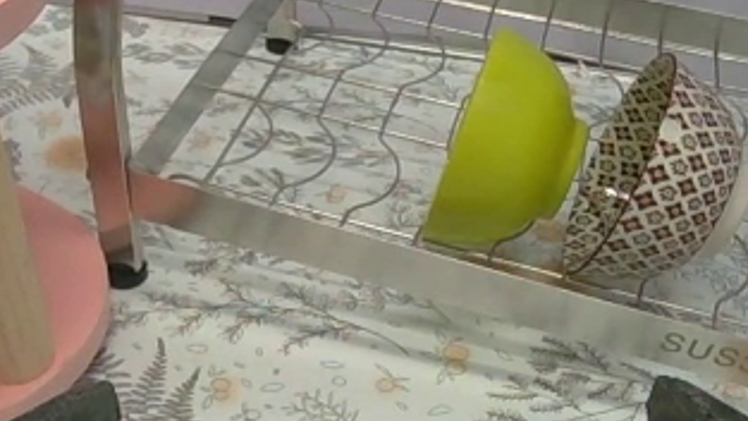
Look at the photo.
If the camera pans right, does the patterned bowl at (667, 180) leave the frame earlier or later than whatever is at the centre right now? Later.
If you guide a person facing the camera toward the patterned bowl at (667, 180) by clock directions, with 12 straight ahead, is it closer to 3 o'clock or 9 o'clock? 9 o'clock.
